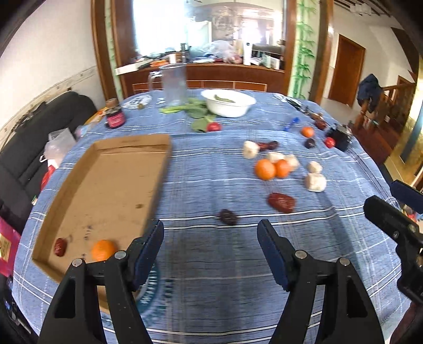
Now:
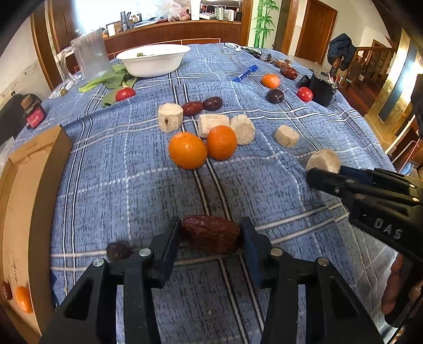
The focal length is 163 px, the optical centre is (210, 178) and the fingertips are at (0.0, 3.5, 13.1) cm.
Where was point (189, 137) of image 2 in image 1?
[268, 163]
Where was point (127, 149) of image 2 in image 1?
[224, 164]
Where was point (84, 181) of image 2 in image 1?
[191, 176]
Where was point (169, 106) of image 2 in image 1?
[250, 143]
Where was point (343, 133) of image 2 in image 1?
[352, 169]
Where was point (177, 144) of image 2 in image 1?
[262, 166]
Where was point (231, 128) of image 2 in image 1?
[287, 161]
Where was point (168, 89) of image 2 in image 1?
[244, 131]
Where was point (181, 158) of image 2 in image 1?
[263, 173]
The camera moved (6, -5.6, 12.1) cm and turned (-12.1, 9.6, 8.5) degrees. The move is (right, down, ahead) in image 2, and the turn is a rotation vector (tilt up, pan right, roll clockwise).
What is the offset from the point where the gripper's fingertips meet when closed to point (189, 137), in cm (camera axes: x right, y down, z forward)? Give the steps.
In image 1: (268, 163)
Lens distortion: too large to triangulate
Estimated depth ≈ 13.5 cm
Right of the camera = (x - centre x) · depth / focal length = (189 - 210) · 13.5 / 163 = -1.7 cm
Down from the camera = (y - centre y) · depth / focal length = (137 - 178) · 13.5 / 163 = -3.4 cm
Offset = (right, down, depth) - fingertips = (-1.7, -3.4, 13.5) - (0.0, 3.5, 13.1) = (-1.7, -6.9, 0.4) cm
If I closed now, would that point be between the fingertips? no
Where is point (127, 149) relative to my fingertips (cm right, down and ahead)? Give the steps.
In image 1: (224, 164)
Lens distortion: too large to triangulate
Estimated depth ≈ 16.5 cm
Right of the camera ≈ -9.4 cm
Down from the camera ≈ -3.2 cm
Offset = (right, down, depth) - fingertips = (-9.4, -3.2, 16.5) - (0.0, 3.5, 13.1) = (-9.4, -6.7, 3.4) cm
If I closed now, would that point be between the fingertips? no
